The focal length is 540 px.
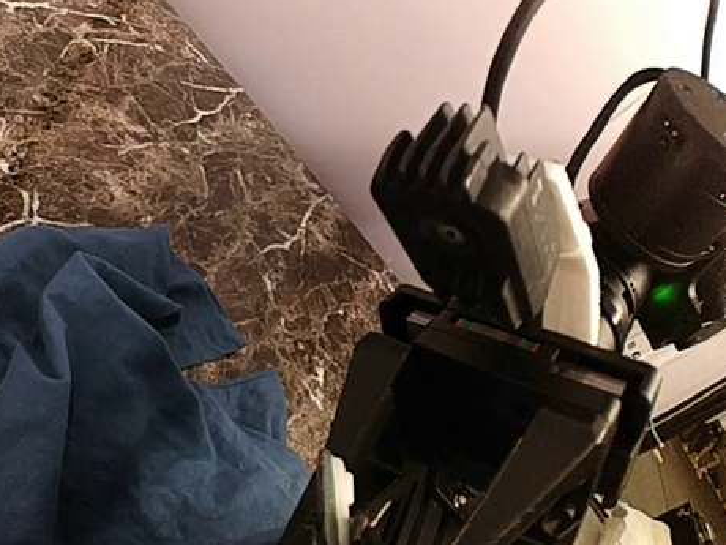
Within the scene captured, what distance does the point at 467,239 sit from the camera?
0.396 feet

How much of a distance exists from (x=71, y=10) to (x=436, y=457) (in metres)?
0.536

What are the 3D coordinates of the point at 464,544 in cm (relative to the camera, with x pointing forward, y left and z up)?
(12.7, -2.7, -7.0)

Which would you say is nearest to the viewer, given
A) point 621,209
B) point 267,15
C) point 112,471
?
point 621,209

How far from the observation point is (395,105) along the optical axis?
0.658 meters

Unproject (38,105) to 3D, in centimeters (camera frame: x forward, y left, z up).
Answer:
(35.6, 25.1, 13.2)

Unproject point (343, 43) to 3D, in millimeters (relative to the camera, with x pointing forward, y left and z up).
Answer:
(654, 22, 293)

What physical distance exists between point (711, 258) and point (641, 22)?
0.460 meters

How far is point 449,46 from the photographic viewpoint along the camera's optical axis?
0.616 metres

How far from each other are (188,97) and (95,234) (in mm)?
280

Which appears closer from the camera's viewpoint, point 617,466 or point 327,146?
point 617,466

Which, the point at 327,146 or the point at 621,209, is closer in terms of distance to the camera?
the point at 621,209

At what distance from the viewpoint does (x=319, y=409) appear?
430 millimetres

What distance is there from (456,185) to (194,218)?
0.370 m

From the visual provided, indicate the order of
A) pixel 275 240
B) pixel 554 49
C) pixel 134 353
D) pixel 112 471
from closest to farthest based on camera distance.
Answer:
pixel 112 471, pixel 134 353, pixel 275 240, pixel 554 49

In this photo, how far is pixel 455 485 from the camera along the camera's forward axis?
0.176 metres

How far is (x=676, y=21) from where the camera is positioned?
0.519 m

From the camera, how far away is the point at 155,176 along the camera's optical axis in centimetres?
42.7

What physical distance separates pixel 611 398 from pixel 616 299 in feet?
0.213

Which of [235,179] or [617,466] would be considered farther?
[235,179]

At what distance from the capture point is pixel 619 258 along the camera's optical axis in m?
0.194

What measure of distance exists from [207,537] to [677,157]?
0.270m

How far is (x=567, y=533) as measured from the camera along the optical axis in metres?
0.151
